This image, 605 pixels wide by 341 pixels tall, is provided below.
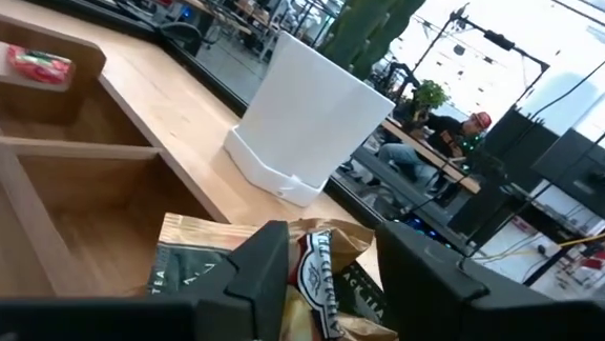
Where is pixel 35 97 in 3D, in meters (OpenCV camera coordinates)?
(-0.153, -0.042, 0.192)

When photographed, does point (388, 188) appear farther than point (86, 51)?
Yes

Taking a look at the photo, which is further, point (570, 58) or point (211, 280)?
point (570, 58)

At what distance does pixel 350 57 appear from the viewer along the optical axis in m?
0.34

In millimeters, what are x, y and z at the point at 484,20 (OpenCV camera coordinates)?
(1609, -1322, 2977)

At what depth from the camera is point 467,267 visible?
71 millimetres

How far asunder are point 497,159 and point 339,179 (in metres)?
2.35

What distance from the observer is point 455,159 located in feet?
8.17

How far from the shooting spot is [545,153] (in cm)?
223.8

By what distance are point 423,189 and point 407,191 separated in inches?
8.44

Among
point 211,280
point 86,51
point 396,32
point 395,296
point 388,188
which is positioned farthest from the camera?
point 388,188

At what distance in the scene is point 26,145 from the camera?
0.13 m

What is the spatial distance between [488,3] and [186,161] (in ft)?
11.36

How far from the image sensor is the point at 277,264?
0.08 meters

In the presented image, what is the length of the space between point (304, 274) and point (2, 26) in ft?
0.60

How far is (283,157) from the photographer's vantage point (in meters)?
0.34

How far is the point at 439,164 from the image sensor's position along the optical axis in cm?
240.5
